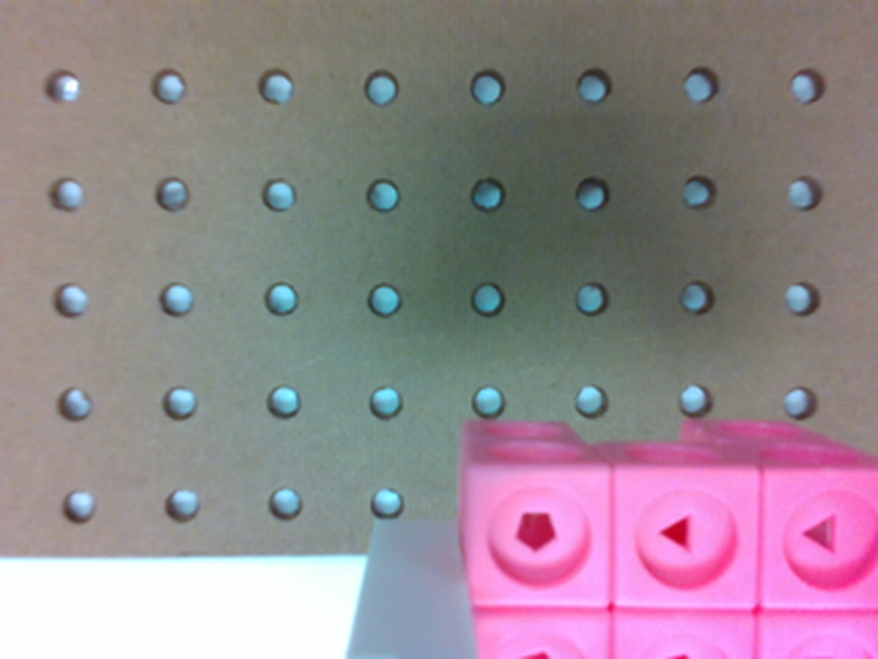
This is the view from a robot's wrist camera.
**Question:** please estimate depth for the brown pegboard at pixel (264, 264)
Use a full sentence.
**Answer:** The estimated depth of the brown pegboard at pixel (264, 264) from the camera is 20.4 cm.

